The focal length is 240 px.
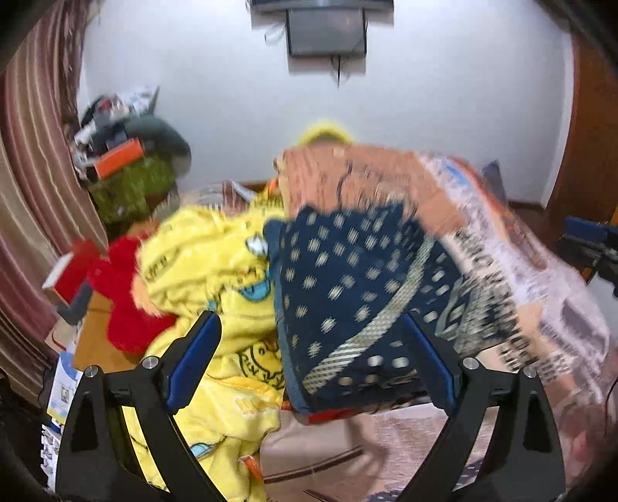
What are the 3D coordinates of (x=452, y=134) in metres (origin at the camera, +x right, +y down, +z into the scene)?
(0.918, -0.733, 1.195)

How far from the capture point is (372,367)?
0.494 ft

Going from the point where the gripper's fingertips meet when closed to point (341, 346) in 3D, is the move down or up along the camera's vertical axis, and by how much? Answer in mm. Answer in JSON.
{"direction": "down", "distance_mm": 38}

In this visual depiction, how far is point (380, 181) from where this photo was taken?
0.574 m

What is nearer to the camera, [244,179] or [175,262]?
[175,262]

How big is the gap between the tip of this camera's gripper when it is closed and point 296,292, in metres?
0.084

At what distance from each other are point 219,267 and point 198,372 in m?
0.299

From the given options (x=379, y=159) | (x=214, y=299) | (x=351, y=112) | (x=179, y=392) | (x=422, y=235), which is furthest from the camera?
(x=351, y=112)

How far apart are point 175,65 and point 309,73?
81.0 cm

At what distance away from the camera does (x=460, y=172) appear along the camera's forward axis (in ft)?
1.921

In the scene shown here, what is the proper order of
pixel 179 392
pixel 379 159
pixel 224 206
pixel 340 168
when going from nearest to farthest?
pixel 179 392, pixel 340 168, pixel 379 159, pixel 224 206

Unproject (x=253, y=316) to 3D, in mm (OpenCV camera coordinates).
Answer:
(-73, 89, 294)

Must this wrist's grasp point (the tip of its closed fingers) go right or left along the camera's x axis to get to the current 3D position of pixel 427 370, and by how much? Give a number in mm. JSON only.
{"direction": "right", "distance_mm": 47}

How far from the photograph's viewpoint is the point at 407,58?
36.10 inches

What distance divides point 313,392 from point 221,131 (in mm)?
1448

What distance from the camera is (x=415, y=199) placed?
562 millimetres

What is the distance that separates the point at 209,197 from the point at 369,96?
1007 mm

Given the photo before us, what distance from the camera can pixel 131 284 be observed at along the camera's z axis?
329 mm

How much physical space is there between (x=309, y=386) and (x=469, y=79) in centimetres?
169.6

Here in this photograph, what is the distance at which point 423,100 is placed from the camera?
1079 millimetres

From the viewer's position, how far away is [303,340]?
0.182 meters

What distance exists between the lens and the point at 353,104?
1140 mm

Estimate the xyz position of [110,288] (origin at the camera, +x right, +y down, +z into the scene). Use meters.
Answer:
(-0.366, 0.073, 0.316)

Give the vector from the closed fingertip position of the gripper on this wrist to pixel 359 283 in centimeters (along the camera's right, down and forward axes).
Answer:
(4.5, -0.3, 8.0)

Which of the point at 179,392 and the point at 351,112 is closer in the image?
the point at 179,392

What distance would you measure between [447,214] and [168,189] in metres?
1.505

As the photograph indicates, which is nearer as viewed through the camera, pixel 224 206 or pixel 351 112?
pixel 224 206
